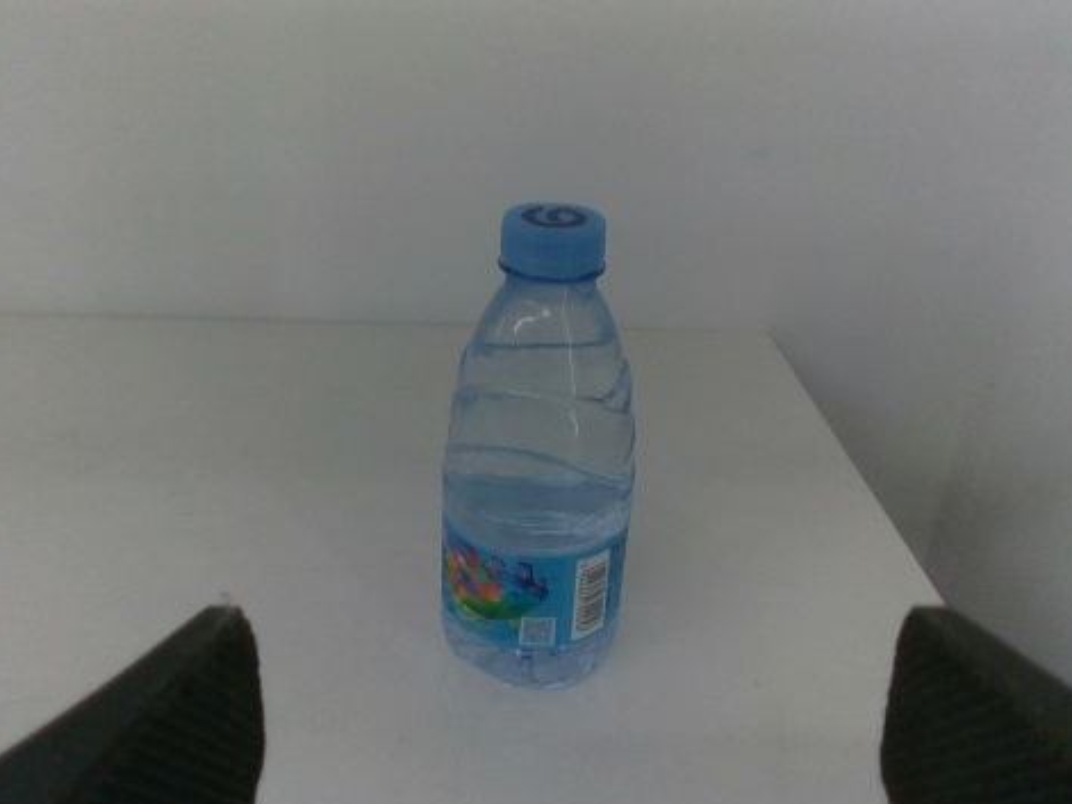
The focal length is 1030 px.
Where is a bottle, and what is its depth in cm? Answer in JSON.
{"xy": [538, 447], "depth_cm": 32.5}
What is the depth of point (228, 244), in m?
0.605
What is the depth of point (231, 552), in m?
0.430
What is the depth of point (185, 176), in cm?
58.4
